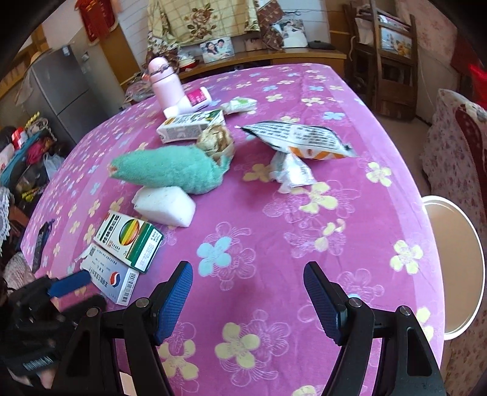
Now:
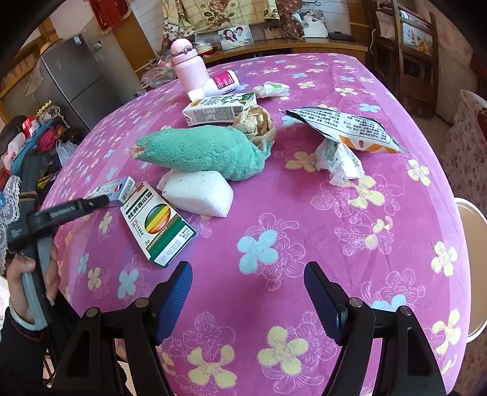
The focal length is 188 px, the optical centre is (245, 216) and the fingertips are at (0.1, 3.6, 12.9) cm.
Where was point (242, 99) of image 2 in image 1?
[209, 117]
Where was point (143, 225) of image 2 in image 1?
[118, 240]
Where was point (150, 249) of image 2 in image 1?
[129, 256]
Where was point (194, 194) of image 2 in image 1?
[158, 207]
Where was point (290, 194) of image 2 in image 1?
[245, 203]
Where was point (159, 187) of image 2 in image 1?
[133, 201]
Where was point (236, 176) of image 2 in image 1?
[197, 190]
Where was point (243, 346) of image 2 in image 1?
[202, 340]
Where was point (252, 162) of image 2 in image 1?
[210, 176]
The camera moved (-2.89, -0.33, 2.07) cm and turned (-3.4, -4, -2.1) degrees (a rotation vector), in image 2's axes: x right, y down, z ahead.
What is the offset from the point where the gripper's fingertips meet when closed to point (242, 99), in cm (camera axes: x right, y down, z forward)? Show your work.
Same point in image 1: (209, 117)
Lens distortion: too large to triangulate
Depth by eye ≈ 23.8 cm
Right of the camera ≈ -0.4 cm
Down from the camera ≈ -17.2 cm
Offset = (right, down, depth) − fingertips = (-0.4, -17.2, 23.8) − (0.1, 3.6, 12.9) = (-0.5, -20.8, 10.9) cm
Would closing now pinch that exact spot? no
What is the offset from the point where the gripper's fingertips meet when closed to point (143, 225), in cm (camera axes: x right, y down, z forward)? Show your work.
Same point in image 1: (118, 240)
Lens distortion: too large to triangulate
Depth by eye ≈ 17.1 cm
Right of the camera ≈ -10.3 cm
Down from the camera ≈ 0.9 cm
Offset = (right, down, depth) − fingertips = (-10.3, 0.9, 17.1) − (0.1, 3.6, 12.9) = (-10.4, -2.7, 4.2) cm
Would closing now pinch that exact spot? no
